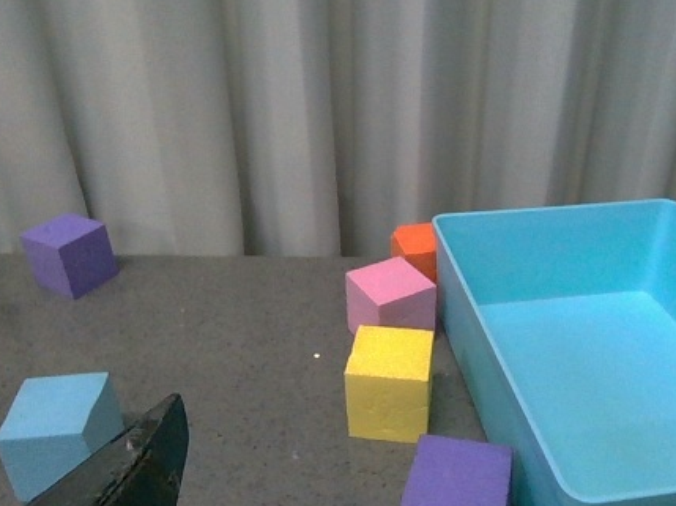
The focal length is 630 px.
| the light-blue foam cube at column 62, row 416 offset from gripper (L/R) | left 22 cm |
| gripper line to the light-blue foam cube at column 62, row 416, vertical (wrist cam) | down 22 cm |
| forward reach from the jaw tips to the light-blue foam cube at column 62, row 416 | 23 cm |
